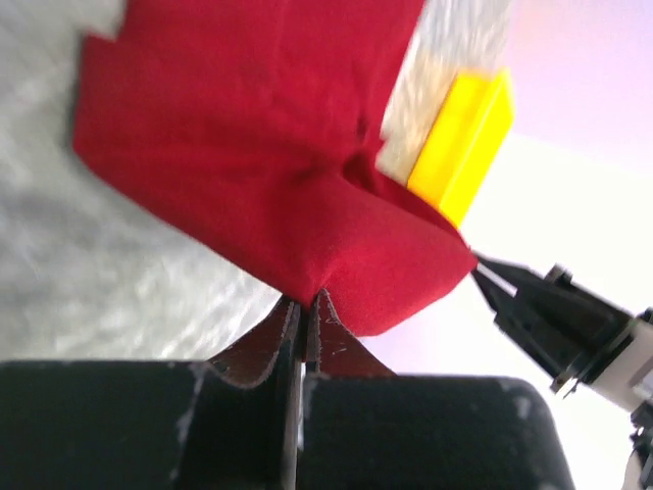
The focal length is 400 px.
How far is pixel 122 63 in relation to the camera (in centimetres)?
17.1

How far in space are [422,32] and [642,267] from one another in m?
0.667

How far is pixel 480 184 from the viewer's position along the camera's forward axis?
28.85 inches

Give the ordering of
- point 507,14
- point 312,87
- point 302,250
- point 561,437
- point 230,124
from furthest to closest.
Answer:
1. point 561,437
2. point 507,14
3. point 312,87
4. point 230,124
5. point 302,250

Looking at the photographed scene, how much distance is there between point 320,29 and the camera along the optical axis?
0.861 ft

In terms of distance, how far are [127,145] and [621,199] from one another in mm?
924

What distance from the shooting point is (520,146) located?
890 mm

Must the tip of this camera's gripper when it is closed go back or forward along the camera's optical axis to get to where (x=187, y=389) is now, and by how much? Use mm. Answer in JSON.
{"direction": "back", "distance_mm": 116}

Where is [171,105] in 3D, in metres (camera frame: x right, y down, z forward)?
(-0.075, -0.069, 0.194)

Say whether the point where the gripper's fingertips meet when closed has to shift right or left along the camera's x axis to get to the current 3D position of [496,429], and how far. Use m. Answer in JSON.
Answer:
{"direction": "right", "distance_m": 0.019}

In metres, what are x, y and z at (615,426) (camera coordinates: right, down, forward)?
(0.513, 0.315, 0.697)

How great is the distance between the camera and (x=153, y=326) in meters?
0.278

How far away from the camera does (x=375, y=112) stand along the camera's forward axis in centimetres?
37.0

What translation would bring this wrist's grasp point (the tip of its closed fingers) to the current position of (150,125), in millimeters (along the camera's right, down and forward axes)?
(-77, -76, 40)

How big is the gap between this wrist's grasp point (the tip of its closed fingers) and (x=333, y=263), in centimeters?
1.7

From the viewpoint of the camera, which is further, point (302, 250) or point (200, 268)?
point (200, 268)

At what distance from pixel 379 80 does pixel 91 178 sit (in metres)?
0.250

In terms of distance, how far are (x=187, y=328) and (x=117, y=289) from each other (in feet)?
0.283

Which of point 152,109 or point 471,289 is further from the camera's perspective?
point 471,289

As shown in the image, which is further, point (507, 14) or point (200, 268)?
point (507, 14)

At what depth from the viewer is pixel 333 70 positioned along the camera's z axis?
0.957 feet

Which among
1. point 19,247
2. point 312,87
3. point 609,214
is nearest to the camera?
point 19,247

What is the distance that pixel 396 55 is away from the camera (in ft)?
1.156

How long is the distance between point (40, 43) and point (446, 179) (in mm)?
475

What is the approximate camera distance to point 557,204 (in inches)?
32.69

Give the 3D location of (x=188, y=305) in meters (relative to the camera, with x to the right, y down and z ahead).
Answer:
(-0.103, 0.044, 0.299)

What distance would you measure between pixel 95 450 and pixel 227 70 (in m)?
0.216
